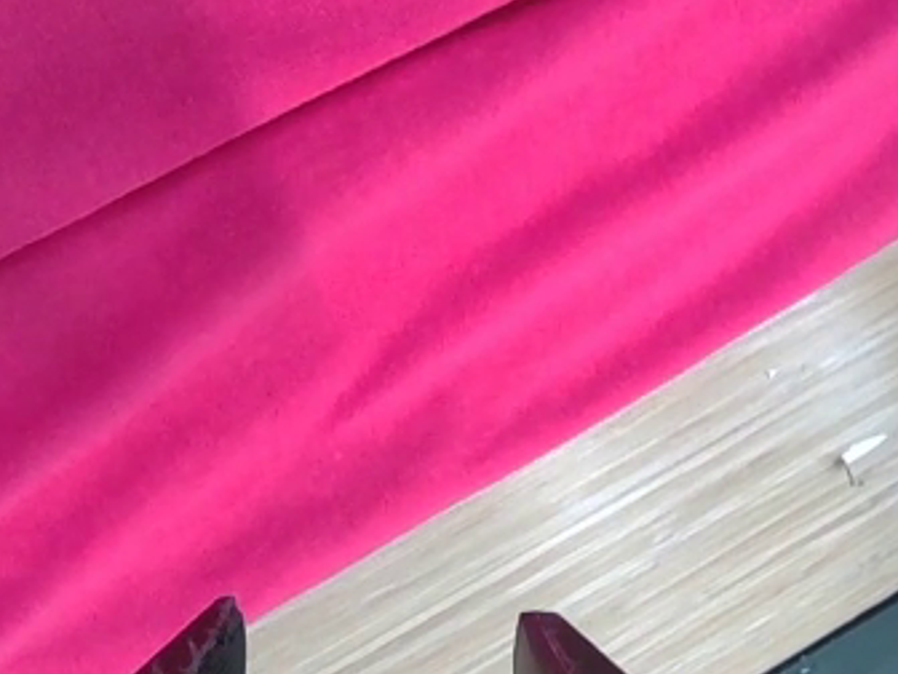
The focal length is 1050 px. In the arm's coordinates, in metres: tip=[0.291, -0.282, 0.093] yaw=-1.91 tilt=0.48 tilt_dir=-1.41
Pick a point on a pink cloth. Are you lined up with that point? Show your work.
Pink cloth: pixel (81, 234)
Spot straight below the gripper: (223, 358)
Gap right in the image ≈ -0.022 m
Gap up in the image ≈ 0.029 m
Image right, in the arm's axes = (cos(yaw), sin(yaw)) = (cos(-1.91), sin(-1.91)) = (-0.333, -0.943)
Image up, in the arm's axes = (-sin(yaw), cos(yaw)) = (0.943, -0.333)
Move = gap right * image right + gap up * image up = -0.022 * (-0.333, -0.943) + 0.029 * (0.943, -0.333) = (0.035, 0.011) m
Goal = tip + move = (0.291, -0.282) + (0.035, 0.011) = (0.326, -0.271) m
Distance to move = sqrt(0.035^2 + 0.011^2) = 0.037 m
Lined up (within 0.02 m)? 0.037 >= 0.02, so no
